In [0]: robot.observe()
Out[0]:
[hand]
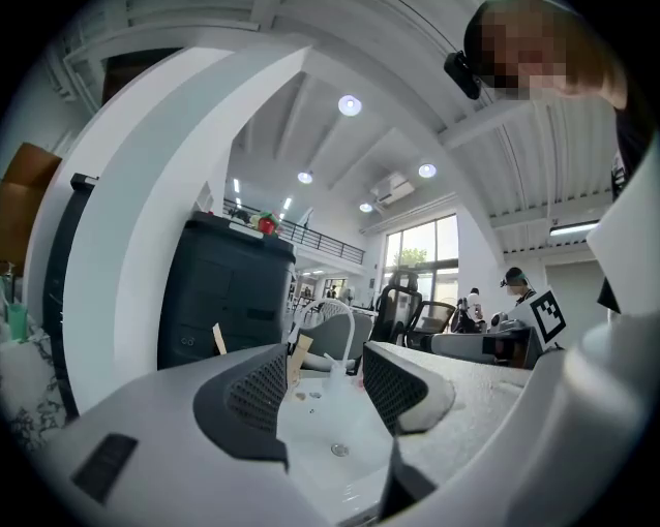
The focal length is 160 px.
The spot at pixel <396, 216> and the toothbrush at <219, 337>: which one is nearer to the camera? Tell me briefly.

The toothbrush at <219, 337> is in front.

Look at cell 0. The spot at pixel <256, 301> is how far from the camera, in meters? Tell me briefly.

The spot at pixel <256, 301> sits about 0.59 meters away.

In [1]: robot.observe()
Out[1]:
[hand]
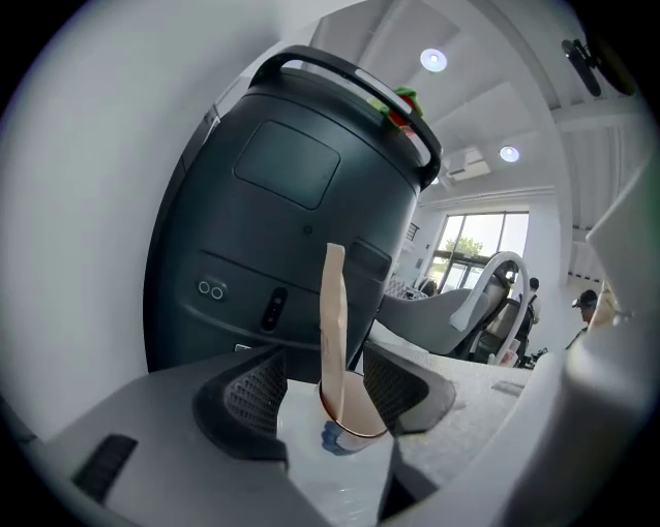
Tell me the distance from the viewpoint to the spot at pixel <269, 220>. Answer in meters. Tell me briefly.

0.24 meters or so.

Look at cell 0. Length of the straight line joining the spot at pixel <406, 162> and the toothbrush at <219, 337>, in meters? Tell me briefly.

My estimate is 6.15 meters.

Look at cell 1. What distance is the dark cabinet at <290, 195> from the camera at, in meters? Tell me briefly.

I'd estimate 0.24 meters.

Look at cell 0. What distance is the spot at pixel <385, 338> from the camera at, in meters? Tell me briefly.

It's about 1.19 meters away.

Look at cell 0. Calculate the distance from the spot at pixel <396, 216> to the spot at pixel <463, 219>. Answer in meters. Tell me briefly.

My estimate is 2.44 meters.

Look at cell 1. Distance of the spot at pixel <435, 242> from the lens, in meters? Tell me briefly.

Its depth is about 5.58 meters.

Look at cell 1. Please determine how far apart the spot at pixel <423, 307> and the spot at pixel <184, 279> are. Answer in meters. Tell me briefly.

Best guess: 0.65 meters.

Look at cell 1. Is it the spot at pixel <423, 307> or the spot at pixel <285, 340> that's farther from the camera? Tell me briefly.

The more distant is the spot at pixel <423, 307>.

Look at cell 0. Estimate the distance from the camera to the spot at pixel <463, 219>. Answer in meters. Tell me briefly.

Around 3.98 meters.

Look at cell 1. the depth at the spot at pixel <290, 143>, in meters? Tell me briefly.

Looks like 0.23 meters.

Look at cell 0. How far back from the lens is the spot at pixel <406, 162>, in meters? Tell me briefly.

About 4.43 meters.

